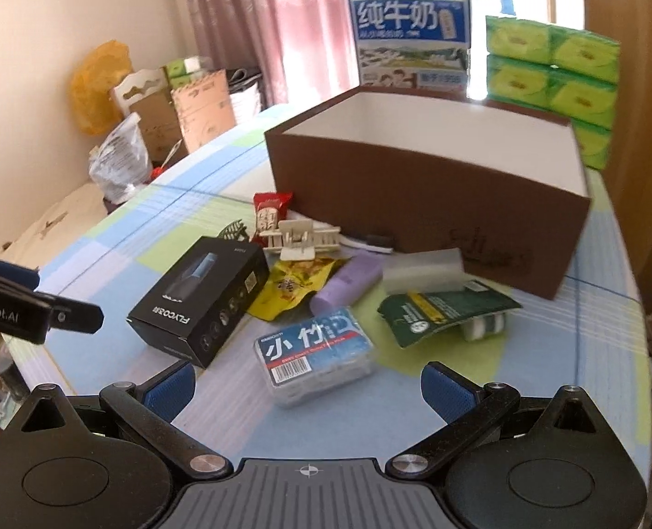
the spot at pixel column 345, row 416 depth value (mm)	234
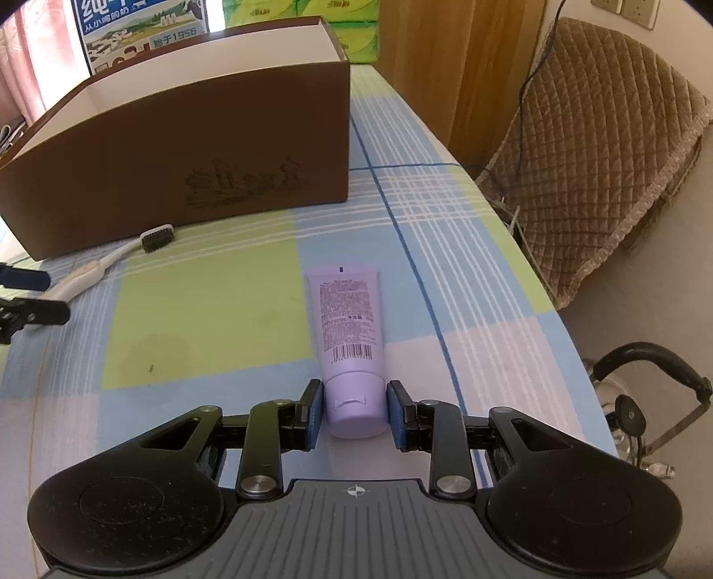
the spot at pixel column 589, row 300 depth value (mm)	655
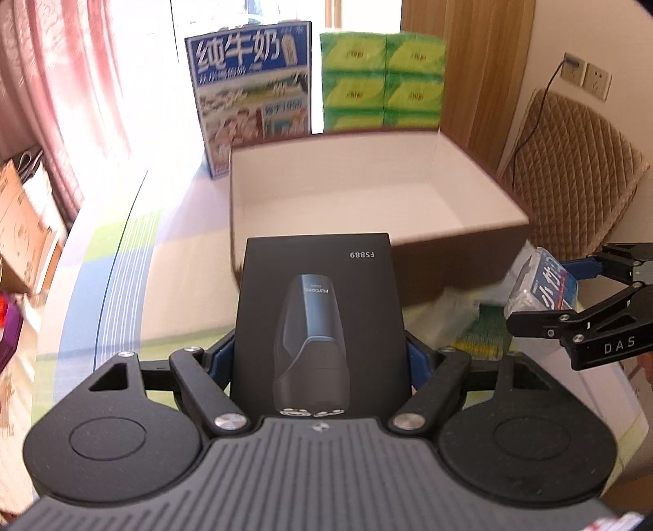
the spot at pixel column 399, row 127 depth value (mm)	440
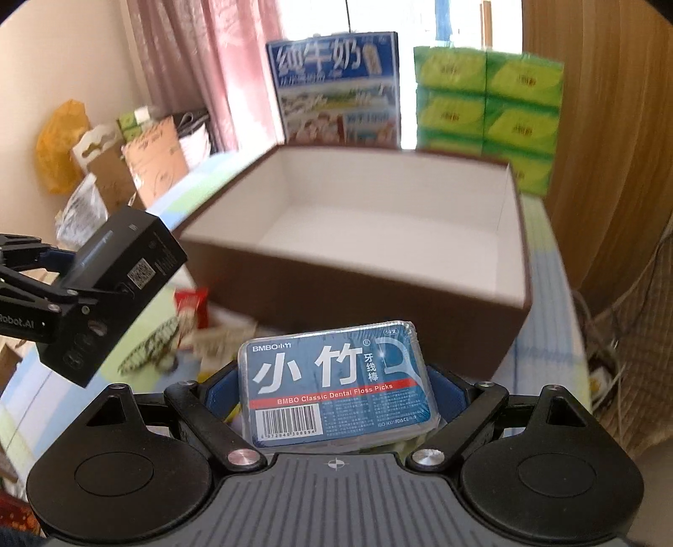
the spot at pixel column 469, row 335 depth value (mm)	227
